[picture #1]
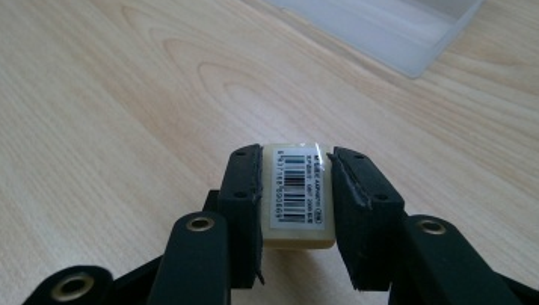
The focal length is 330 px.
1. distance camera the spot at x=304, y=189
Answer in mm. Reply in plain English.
The photo places the spot at x=304, y=189 at a depth of 95mm.
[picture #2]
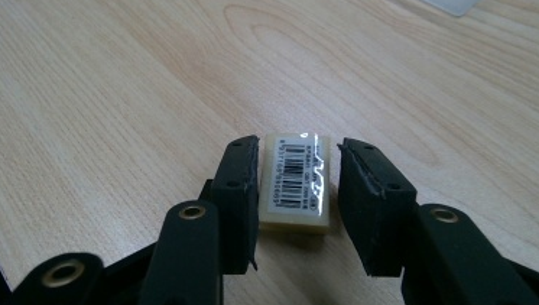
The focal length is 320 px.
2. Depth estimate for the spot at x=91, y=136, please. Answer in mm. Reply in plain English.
Seen from the camera, the spot at x=91, y=136 lies at a depth of 130mm.
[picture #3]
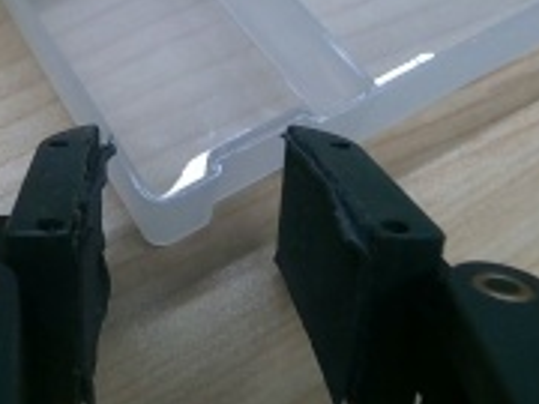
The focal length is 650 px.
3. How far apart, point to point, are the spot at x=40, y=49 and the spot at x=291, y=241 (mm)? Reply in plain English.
In the real scene, the spot at x=40, y=49 and the spot at x=291, y=241 are separated by 67mm, point to point.
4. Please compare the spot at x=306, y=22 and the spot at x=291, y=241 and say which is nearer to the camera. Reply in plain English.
Of the spot at x=306, y=22 and the spot at x=291, y=241, the lower depth value goes to the spot at x=291, y=241.
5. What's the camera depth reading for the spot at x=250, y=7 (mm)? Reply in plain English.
From where the picture was taken, the spot at x=250, y=7 is about 135mm away.
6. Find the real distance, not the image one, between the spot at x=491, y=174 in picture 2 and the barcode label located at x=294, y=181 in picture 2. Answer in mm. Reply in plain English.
The spot at x=491, y=174 in picture 2 and the barcode label located at x=294, y=181 in picture 2 are 78mm apart.
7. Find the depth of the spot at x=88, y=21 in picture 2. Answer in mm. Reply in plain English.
The spot at x=88, y=21 in picture 2 appears at a camera distance of 164mm.
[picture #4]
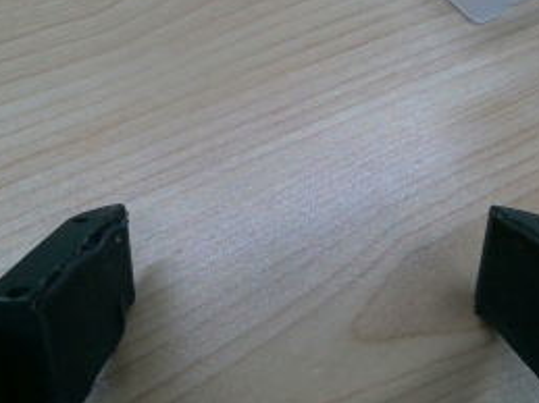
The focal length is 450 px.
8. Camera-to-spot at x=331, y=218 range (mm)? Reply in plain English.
From the viewpoint of this photo, the spot at x=331, y=218 is 112mm away.
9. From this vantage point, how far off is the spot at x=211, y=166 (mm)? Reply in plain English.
The range from the camera to the spot at x=211, y=166 is 119mm.
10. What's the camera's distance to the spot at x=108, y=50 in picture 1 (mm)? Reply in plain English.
The distance from the camera to the spot at x=108, y=50 in picture 1 is 187mm.
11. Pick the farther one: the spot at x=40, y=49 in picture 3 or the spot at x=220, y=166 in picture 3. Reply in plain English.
Ranking the spot at x=40, y=49 in picture 3 and the spot at x=220, y=166 in picture 3 by depth, the farther comes out as the spot at x=40, y=49 in picture 3.
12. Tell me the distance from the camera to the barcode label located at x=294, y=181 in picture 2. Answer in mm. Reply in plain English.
Measured from the camera, the barcode label located at x=294, y=181 in picture 2 is 90mm away.
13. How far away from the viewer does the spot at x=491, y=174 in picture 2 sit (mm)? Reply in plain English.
The spot at x=491, y=174 in picture 2 lies at roughly 113mm from the camera.
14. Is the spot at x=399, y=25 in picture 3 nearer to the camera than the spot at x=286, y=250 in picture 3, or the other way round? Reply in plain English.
In the comparison between the spot at x=286, y=250 in picture 3 and the spot at x=399, y=25 in picture 3, the closer to the camera is the spot at x=286, y=250 in picture 3.
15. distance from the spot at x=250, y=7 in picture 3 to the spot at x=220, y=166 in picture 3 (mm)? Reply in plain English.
The 3D distance between the spot at x=250, y=7 in picture 3 and the spot at x=220, y=166 in picture 3 comes to 49mm.
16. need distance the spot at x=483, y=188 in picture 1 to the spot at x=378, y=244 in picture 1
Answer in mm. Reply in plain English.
The vector from the spot at x=483, y=188 in picture 1 to the spot at x=378, y=244 in picture 1 has a length of 95mm.
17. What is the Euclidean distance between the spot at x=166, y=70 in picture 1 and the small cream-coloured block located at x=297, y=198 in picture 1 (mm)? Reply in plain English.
Straight-line distance, the spot at x=166, y=70 in picture 1 to the small cream-coloured block located at x=297, y=198 in picture 1: 120mm.
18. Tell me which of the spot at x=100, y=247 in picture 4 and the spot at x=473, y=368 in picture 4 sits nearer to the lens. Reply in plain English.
Of the spot at x=100, y=247 in picture 4 and the spot at x=473, y=368 in picture 4, the shallower in depth is the spot at x=100, y=247 in picture 4.
